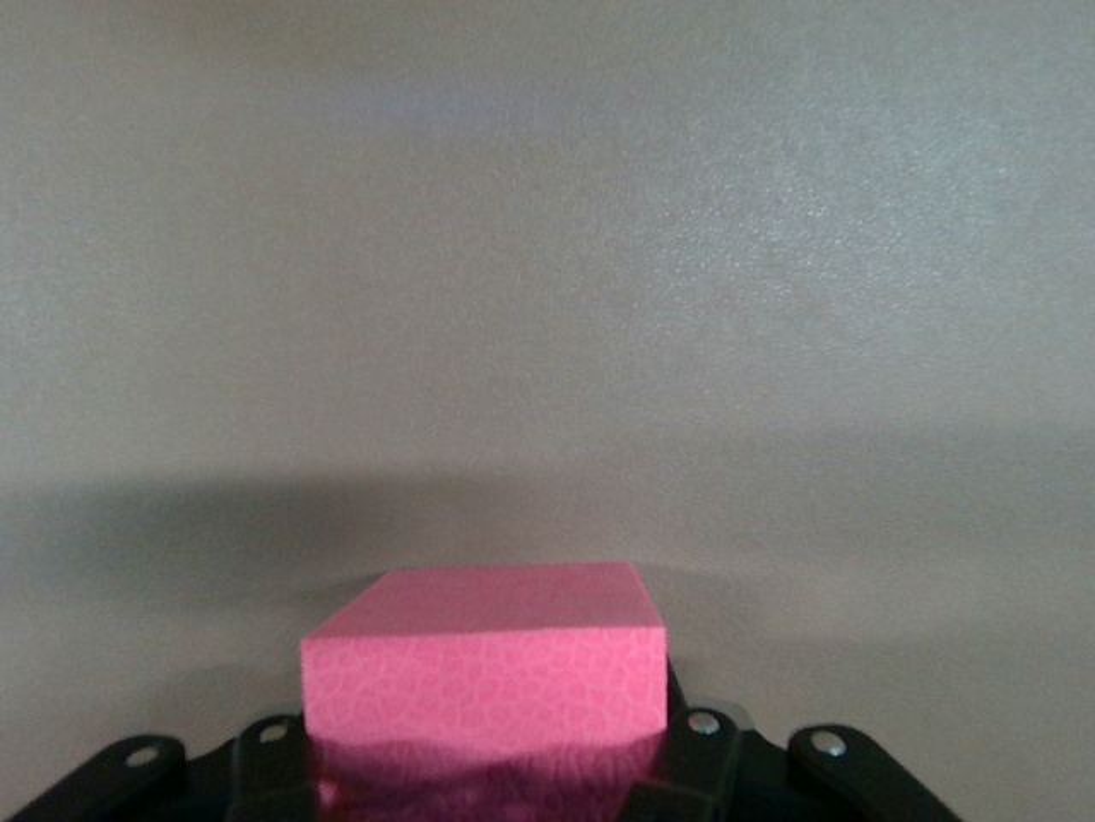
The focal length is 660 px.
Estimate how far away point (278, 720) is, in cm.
11.4
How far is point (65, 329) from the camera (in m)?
0.164
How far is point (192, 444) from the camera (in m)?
0.165
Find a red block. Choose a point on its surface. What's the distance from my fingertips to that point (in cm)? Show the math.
Where the fingertips would meet: pixel (508, 655), depth ≈ 16.4 cm
Red block: pixel (485, 677), depth ≈ 10.7 cm
Ahead = object depth − fingertip depth = 10.7 − 16.4 = -5.7 cm
Right of the fingertips ≈ 0.0 cm
Down from the fingertips ≈ -1.7 cm
Total distance = √(ahead² + right² + down²) = √((-5.7)² + 0.0² + (-1.7)²) = 5.9 cm
